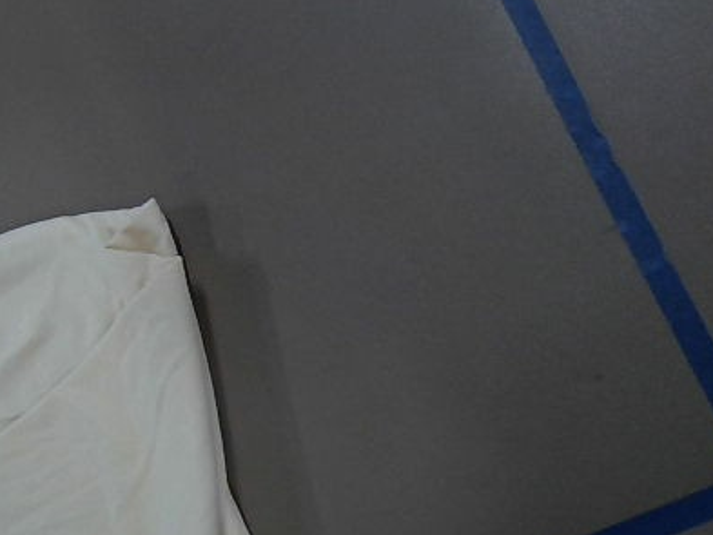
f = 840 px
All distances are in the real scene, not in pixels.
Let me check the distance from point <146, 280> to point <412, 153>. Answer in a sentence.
Measured point to point, point <146, 280> and point <412, 153> are 0.118 m apart.
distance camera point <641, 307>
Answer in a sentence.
Point <641, 307> lies at roughly 0.286 m from the camera.
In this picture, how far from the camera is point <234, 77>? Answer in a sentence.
Along the camera's viewing axis, point <234, 77> is 0.351 m out.
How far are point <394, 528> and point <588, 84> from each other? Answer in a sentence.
distance from point <394, 528> to point <588, 84> is roughly 0.176 m
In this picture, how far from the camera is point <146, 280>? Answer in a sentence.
Seen from the camera, point <146, 280> lies at a depth of 0.338 m.
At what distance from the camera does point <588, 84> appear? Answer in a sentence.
From where the picture was taken, point <588, 84> is about 0.299 m away.
